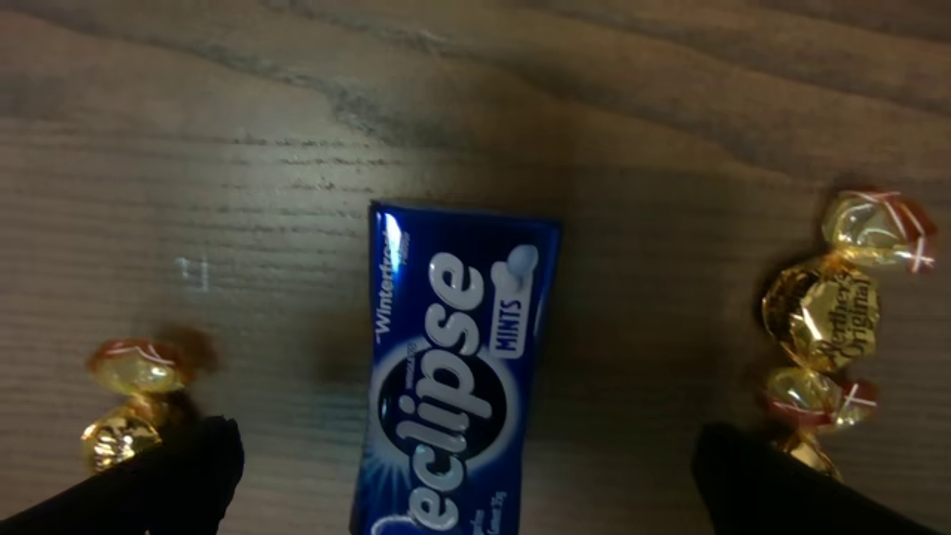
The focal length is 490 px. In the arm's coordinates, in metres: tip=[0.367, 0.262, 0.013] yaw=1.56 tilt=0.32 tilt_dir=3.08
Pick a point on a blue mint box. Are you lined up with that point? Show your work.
Blue mint box: at (452, 357)
Where the gripper would land: (474, 421)
Gap right in the image ≈ -0.005 m
Gap up in the image ≈ 0.014 m
Image right, in the arm's axes = (cos(yaw), sin(yaw)) = (cos(1.56), sin(1.56)) = (0.011, 1.000)
Image up, in the arm's axes = (-sin(yaw), cos(yaw)) = (-1.000, 0.011)
Move = gap right · image right + gap up · image up = -0.005 · (0.011, 1.000) + 0.014 · (-1.000, 0.011) = (-0.014, -0.005) m
Goal = tip + move = (0.367, 0.262) + (-0.014, -0.005) = (0.353, 0.257) m
Distance to move = √((-0.014)² + (-0.005)²) = 0.015 m
Lined up (within 0.02 m)? 0.015 < 0.02, so yes
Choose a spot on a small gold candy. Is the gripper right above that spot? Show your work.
Small gold candy: at (119, 439)
Where the gripper would land: (474, 421)
Gap right in the image ≈ -0.085 m
Gap up in the image ≈ -0.014 m
Image right, in the arm's axes = (cos(yaw), sin(yaw)) = (cos(1.56), sin(1.56)) = (0.011, 1.000)
Image up, in the arm's axes = (-sin(yaw), cos(yaw)) = (-1.000, 0.011)
Move = gap right · image right + gap up · image up = -0.085 · (0.011, 1.000) + (-0.014) · (-1.000, 0.011) = (0.013, -0.085) m
Goal = tip + move = (0.367, 0.262) + (0.013, -0.085) = (0.380, 0.177) m
Distance to move = √(0.013² + (-0.085)²) = 0.086 m
Lined up (within 0.02 m)? 0.086 ≥ 0.02, so no
